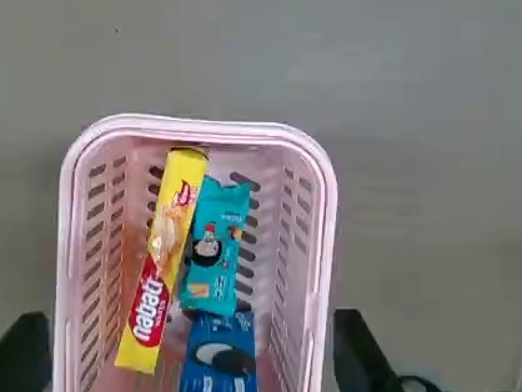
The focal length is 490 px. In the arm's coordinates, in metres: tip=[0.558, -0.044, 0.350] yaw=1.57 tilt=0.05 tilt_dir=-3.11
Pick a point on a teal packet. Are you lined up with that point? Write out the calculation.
Teal packet: at (222, 206)
Where the gripper would land: (216, 176)
Gap right in the image ≈ 0.006 m
Gap up in the image ≈ -0.026 m
Image right, in the arm's axes = (cos(yaw), sin(yaw)) = (cos(1.57), sin(1.57)) = (0.001, 1.000)
Image up, in the arm's axes = (-sin(yaw), cos(yaw)) = (-1.000, 0.001)
Move = gap right × image right + gap up × image up = 0.006 × (0.001, 1.000) + (-0.026) × (-1.000, 0.001) = (0.026, 0.006) m
Target = tip + move = (0.558, -0.044) + (0.026, 0.006) = (0.584, -0.038) m
Distance to move = √(0.026² + 0.006²) = 0.027 m
Lined up (within 0.02 m)? 0.027 ≥ 0.02, so no
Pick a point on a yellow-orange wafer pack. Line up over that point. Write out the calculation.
Yellow-orange wafer pack: at (186, 165)
Where the gripper would land: (216, 176)
Gap right in the image ≈ -0.023 m
Gap up in the image ≈ 0.022 m
Image right, in the arm's axes = (cos(yaw), sin(yaw)) = (cos(1.57), sin(1.57)) = (0.001, 1.000)
Image up, in the arm's axes = (-sin(yaw), cos(yaw)) = (-1.000, 0.001)
Move = gap right × image right + gap up × image up = -0.023 × (0.001, 1.000) + 0.022 × (-1.000, 0.001) = (-0.022, -0.023) m
Target = tip + move = (0.558, -0.044) + (-0.022, -0.023) = (0.536, -0.067) m
Distance to move = √((-0.022)² + (-0.023)²) = 0.032 m
Lined up before moving (within 0.02 m)? 0.032 ≥ 0.02, so no
